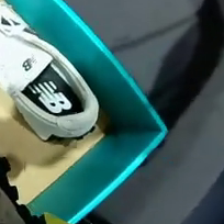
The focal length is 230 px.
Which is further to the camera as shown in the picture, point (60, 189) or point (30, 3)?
point (60, 189)

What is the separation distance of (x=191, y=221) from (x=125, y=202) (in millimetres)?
200

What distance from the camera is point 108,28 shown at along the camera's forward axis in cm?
39.1

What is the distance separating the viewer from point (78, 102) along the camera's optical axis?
312mm

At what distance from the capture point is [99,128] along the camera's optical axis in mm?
377

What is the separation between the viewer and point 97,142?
0.376 m

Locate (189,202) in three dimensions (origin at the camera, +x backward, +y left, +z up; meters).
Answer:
(-0.469, -0.183, -0.188)

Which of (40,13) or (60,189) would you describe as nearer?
(40,13)

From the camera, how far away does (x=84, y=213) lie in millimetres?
231

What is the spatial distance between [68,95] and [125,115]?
8.2 centimetres

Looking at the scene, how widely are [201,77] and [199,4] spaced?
6.83 inches

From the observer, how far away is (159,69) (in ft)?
1.408

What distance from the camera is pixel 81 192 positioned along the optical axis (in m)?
0.264

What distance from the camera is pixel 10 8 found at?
0.322m

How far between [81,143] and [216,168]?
33.9 cm

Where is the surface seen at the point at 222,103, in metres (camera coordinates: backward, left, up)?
(-0.498, -0.261, 0.023)

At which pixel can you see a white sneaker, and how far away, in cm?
[14,70], 23.6 cm

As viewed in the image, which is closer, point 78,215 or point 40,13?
point 78,215
